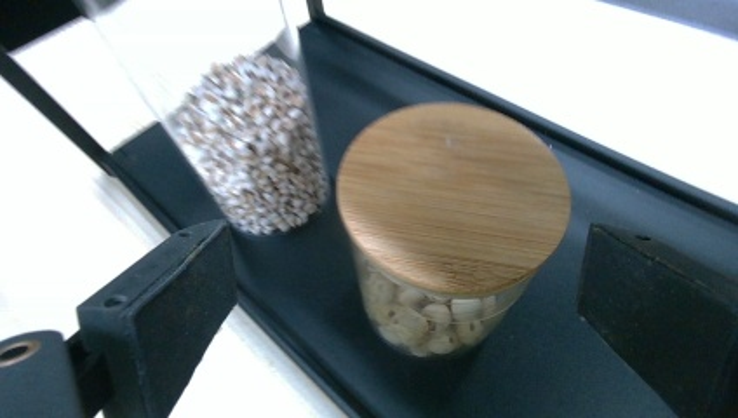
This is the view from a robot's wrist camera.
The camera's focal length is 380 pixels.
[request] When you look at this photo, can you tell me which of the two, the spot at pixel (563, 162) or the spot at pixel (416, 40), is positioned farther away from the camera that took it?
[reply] The spot at pixel (416, 40)
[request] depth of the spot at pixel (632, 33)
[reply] ~0.362 m
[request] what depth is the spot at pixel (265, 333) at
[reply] ~0.230 m
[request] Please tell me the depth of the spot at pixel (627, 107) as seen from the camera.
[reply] ~0.310 m
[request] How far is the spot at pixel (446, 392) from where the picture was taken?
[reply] ~0.199 m
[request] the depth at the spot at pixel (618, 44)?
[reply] ~0.355 m
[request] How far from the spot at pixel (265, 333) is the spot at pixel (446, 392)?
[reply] ~0.110 m
